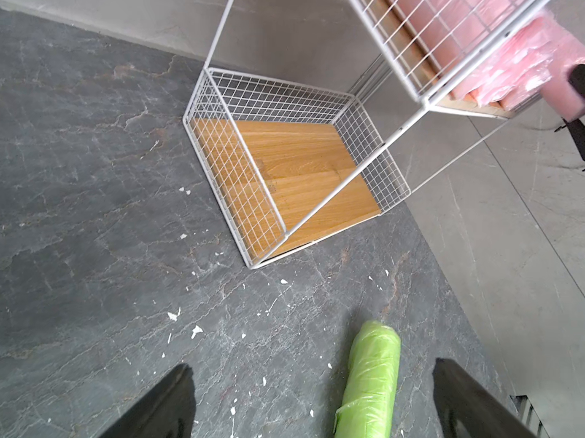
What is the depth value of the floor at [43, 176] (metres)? 0.261
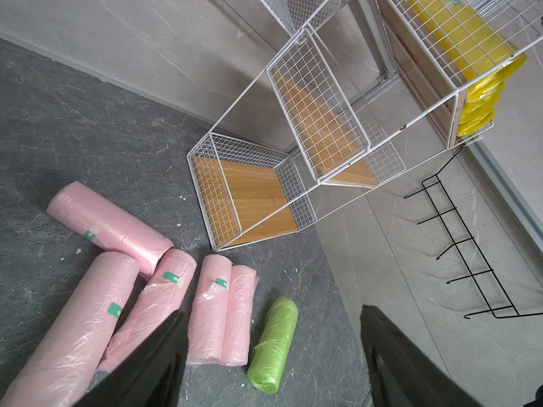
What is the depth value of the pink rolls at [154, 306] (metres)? 0.274
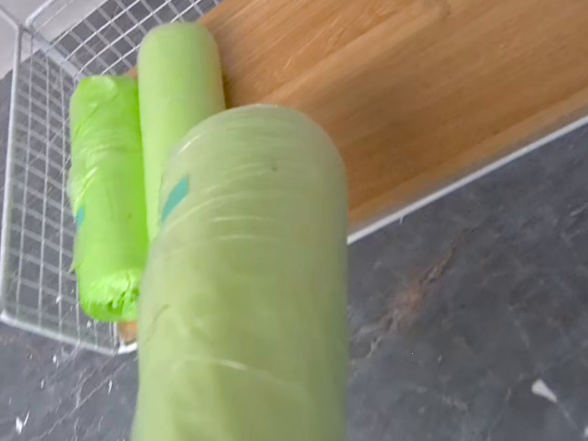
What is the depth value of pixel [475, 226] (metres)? 0.213
